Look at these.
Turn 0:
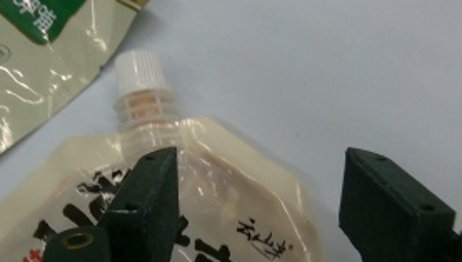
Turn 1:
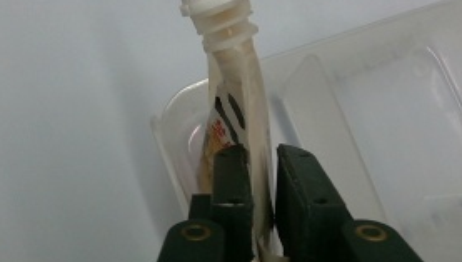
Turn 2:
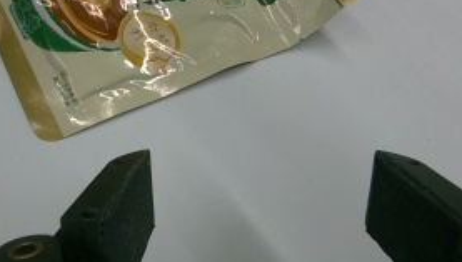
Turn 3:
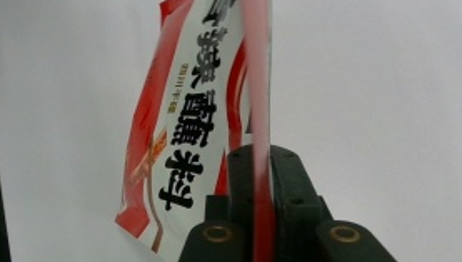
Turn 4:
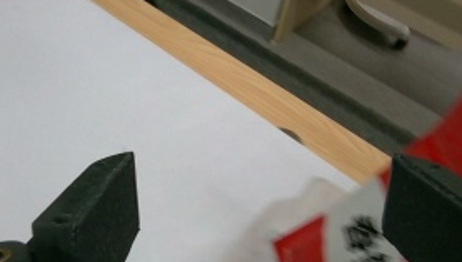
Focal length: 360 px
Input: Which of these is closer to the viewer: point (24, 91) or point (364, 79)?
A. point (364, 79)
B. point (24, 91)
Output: B.
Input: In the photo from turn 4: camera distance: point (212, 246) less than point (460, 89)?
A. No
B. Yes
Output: B.
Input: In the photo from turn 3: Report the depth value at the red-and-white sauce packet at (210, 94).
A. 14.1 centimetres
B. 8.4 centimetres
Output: A.
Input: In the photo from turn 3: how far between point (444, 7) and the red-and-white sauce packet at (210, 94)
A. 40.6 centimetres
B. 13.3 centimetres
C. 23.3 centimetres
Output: C.
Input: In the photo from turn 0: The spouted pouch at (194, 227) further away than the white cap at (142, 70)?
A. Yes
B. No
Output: B.
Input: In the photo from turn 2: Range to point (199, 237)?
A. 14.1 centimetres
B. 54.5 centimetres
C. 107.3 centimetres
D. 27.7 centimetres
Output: A.
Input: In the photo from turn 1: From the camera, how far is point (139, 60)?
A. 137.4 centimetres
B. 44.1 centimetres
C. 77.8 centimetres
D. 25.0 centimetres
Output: D.
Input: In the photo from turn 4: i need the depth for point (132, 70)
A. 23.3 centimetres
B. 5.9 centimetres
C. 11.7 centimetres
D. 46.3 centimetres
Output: D.
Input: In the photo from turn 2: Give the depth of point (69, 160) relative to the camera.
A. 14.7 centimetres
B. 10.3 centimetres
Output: A.
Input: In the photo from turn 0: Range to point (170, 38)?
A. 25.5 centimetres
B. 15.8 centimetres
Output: B.
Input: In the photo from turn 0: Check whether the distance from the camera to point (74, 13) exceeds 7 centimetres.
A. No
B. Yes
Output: B.
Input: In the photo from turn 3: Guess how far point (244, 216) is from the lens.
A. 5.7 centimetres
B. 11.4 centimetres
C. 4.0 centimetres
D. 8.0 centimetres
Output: D.
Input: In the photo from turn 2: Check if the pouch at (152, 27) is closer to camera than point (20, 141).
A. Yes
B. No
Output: B.
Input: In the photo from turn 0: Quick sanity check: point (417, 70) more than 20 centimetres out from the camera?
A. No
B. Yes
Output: A.
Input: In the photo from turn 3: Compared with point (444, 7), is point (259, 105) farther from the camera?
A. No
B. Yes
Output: A.
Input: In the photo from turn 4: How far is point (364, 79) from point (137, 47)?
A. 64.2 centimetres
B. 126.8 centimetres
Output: B.
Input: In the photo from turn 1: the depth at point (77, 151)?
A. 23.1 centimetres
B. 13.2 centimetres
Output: A.
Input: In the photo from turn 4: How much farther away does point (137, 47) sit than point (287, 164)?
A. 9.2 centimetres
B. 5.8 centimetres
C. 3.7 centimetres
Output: A.
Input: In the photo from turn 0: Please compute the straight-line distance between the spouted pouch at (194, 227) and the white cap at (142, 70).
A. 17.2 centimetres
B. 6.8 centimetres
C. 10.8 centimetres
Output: B.
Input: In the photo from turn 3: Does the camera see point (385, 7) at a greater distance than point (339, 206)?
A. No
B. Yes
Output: B.
